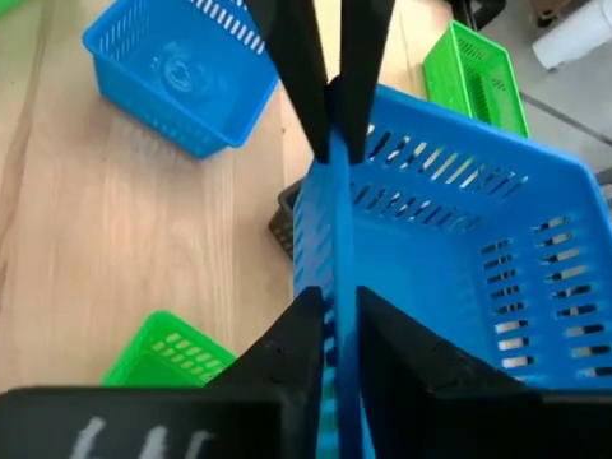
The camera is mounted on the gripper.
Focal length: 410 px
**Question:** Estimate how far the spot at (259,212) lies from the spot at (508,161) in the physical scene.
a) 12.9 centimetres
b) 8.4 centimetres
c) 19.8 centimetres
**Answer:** c

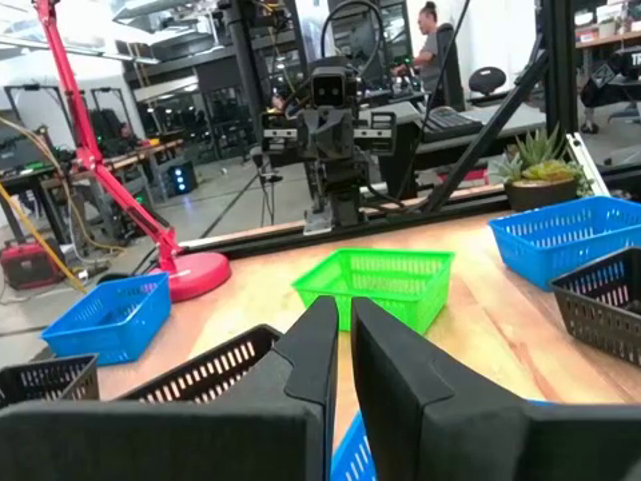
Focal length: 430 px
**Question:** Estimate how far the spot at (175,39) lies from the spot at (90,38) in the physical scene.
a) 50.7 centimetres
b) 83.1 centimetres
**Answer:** b

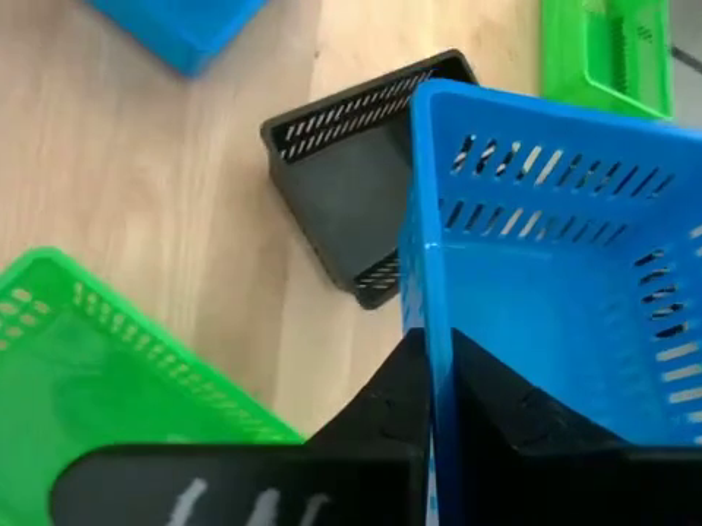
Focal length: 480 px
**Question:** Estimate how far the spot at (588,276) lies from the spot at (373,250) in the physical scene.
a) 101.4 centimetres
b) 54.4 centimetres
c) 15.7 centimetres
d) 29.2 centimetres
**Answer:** c

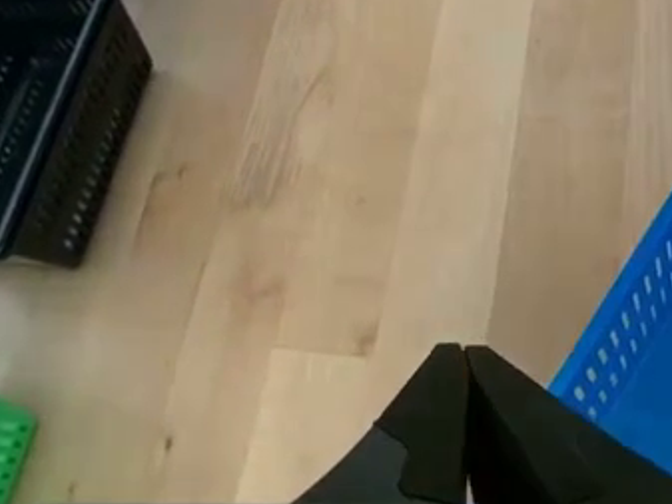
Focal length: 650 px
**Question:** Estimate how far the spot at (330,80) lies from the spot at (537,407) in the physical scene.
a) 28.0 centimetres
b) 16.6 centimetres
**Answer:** a

